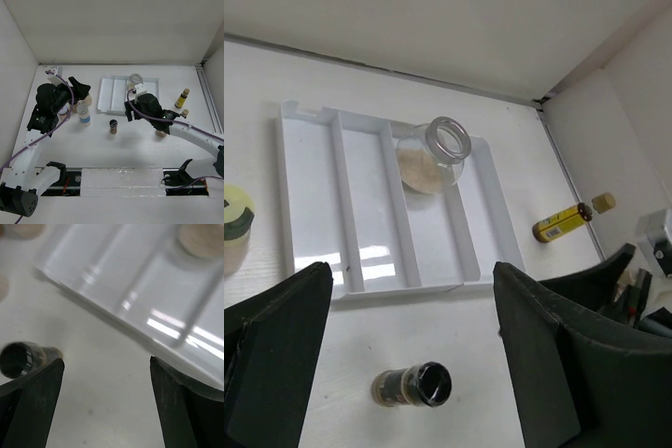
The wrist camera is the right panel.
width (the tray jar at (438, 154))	115 mm
